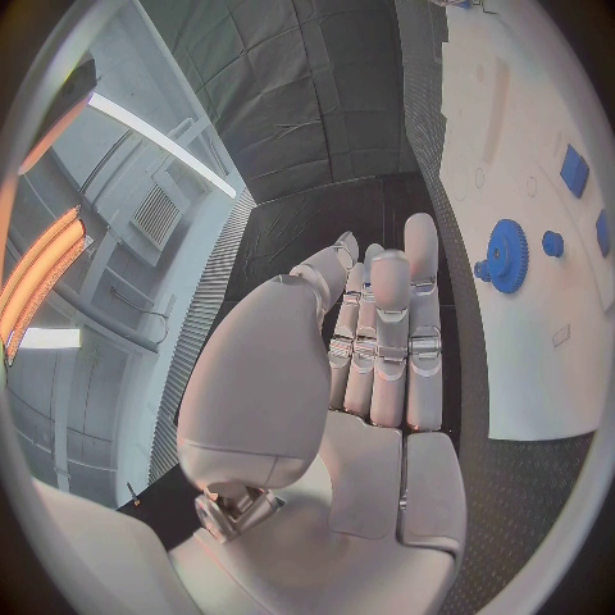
the surface at (263, 208) vs the surface at (310, 147), which is further away
Reply in plain English. When the surface at (263, 208) and the surface at (310, 147) are compared by camera distance, the farther is the surface at (263, 208).
Estimate depth: the surface at (194, 204). Report lengths in millimetres. Reply in plain English. The picture puts the surface at (194, 204) at a depth of 1936 mm.
camera to the surface at (247, 288) distance pls
Report lengths in millimetres. Reply in plain English. The distance from the camera to the surface at (247, 288) is 1006 mm.
From this vantage point, how far off is the surface at (165, 217)? Report lengths in millimetres. Reply in plain English. As far as I can tell, the surface at (165, 217) is 1400 mm from the camera.
Could you tell me how far apart the surface at (194, 204) and the surface at (247, 288) really are? Report lengths in millimetres. Reply in plain English. Between the surface at (194, 204) and the surface at (247, 288), the distance is 1887 mm.
Looking at this photo, is the surface at (233, 270) or the surface at (359, 135) farther from where the picture was taken? Reply in plain English. Looking at the surface at (233, 270) and the surface at (359, 135), the one further back is the surface at (233, 270).
How far is the surface at (165, 217) located from the surface at (263, 208)? Report lengths in millimetres. Reply in plain English. The 3D distance between the surface at (165, 217) and the surface at (263, 208) comes to 1202 mm.
How long would a straight line from the surface at (359, 135) to the surface at (310, 147) be? Report lengths in millimetres. Reply in plain English. The estimated distance from the surface at (310, 147) to the surface at (359, 135) is 313 mm.
